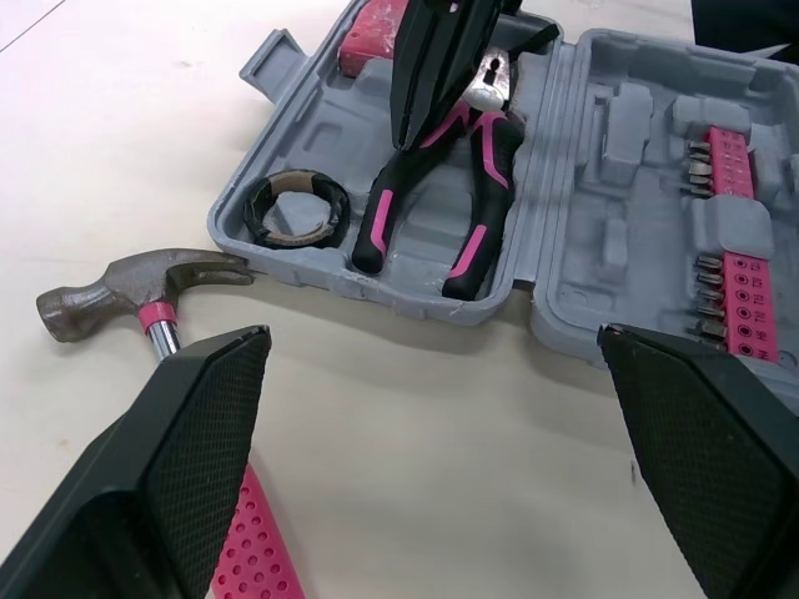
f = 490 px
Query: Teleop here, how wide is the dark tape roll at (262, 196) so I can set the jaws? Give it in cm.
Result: About 4.3 cm.
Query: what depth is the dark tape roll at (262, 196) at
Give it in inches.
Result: About 8.1 in.
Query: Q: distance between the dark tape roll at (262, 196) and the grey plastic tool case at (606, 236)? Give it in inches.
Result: About 5.6 in.
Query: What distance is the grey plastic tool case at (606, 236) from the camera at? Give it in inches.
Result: About 7.8 in.
